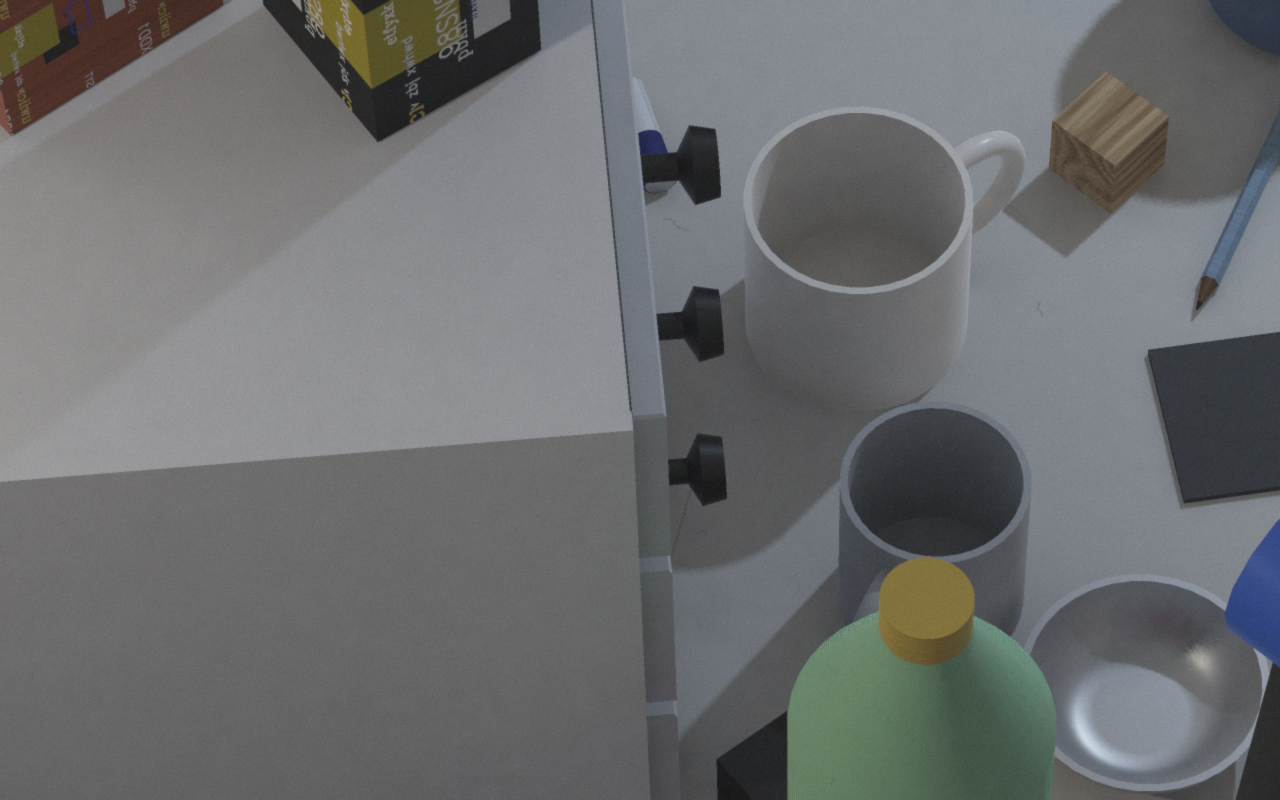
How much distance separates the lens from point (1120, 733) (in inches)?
77.62

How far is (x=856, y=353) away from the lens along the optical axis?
2.02 metres

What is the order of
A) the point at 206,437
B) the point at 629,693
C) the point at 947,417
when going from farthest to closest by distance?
the point at 947,417
the point at 629,693
the point at 206,437

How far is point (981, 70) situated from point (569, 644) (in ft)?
1.44

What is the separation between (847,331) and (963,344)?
0.261ft

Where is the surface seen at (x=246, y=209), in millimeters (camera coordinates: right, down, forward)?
(-131, -63, 1748)

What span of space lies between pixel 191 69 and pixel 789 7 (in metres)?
0.45

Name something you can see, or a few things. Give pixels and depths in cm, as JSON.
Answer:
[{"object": "bowl", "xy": [1147, 683], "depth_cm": 198.3}]

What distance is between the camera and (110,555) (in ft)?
5.68

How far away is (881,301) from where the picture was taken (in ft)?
6.55

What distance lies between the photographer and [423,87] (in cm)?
175.3

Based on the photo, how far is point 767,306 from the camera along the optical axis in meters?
2.03

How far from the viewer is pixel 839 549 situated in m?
1.98

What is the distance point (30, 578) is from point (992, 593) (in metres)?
0.40

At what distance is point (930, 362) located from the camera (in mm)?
2047

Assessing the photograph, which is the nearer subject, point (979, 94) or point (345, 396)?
point (345, 396)

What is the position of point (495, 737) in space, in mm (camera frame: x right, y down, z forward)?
(-51, 119, 1855)

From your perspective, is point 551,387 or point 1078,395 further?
point 1078,395
